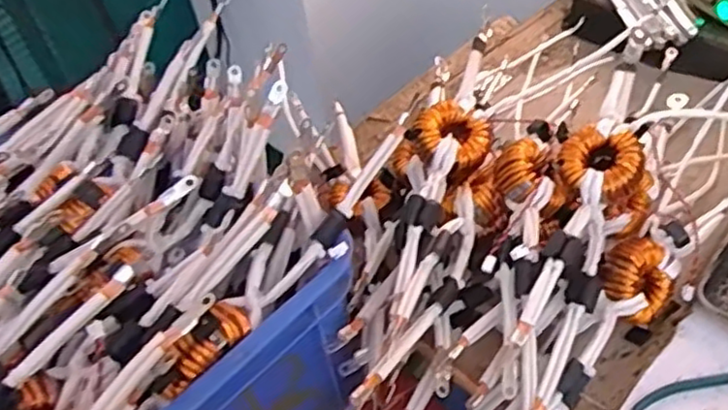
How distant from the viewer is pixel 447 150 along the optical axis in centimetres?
66.1

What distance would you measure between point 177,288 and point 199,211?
0.130 m

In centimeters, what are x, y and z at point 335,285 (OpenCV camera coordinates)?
(-2.1, 6.7, 58.2)

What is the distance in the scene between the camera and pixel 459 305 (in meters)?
0.661

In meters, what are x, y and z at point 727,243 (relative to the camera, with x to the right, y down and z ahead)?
(0.374, 0.041, 0.645)

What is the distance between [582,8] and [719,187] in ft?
1.295

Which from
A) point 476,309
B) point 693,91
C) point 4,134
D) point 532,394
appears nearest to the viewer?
point 532,394

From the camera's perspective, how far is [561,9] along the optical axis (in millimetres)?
1056

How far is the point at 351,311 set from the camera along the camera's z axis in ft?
2.110

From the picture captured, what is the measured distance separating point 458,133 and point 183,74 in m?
0.294

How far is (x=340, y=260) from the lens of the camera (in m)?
0.577

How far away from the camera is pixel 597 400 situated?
60.0cm

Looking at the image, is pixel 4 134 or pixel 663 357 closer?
pixel 663 357

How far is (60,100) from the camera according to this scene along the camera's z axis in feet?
2.438

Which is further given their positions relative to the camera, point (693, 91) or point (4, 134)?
point (693, 91)

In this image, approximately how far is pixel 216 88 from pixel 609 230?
41.2cm

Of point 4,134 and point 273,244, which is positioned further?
point 4,134

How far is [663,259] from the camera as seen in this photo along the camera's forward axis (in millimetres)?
611

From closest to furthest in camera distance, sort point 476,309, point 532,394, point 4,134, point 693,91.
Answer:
1. point 532,394
2. point 476,309
3. point 4,134
4. point 693,91

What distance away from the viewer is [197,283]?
0.551 m

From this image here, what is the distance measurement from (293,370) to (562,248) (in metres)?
0.266

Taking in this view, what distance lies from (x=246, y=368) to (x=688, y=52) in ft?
2.346

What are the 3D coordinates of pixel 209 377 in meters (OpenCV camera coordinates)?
(-0.110, 0.124, 0.520)
